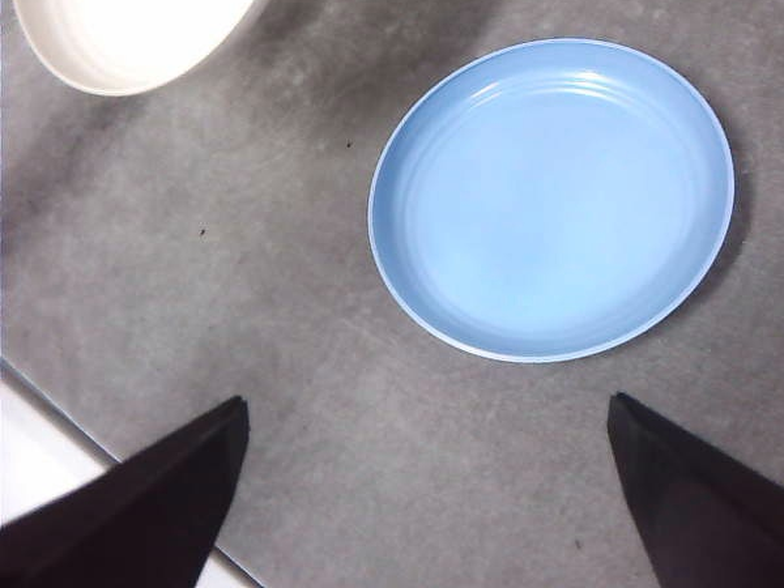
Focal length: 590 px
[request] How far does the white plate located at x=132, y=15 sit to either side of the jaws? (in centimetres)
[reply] 17.7 cm to the left
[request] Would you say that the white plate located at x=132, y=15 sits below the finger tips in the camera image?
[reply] no
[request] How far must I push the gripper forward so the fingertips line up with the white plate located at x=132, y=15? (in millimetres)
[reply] 282 mm
